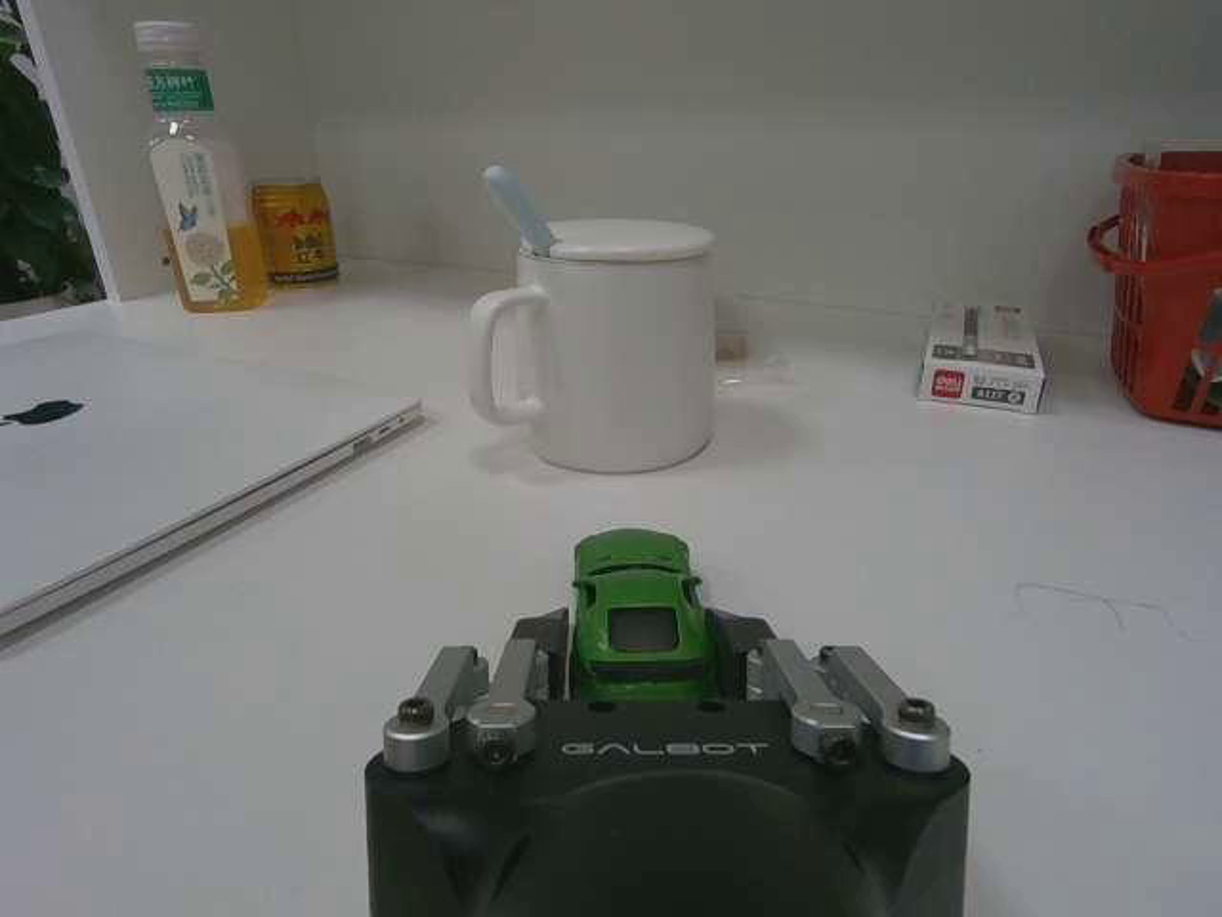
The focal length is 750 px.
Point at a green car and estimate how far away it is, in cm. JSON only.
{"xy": [642, 644], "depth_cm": 18.9}
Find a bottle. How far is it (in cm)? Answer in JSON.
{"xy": [193, 153], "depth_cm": 54.6}
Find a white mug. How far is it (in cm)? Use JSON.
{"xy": [613, 323], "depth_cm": 29.8}
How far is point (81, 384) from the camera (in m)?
0.404
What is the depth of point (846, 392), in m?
0.414
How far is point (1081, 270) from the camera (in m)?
0.497
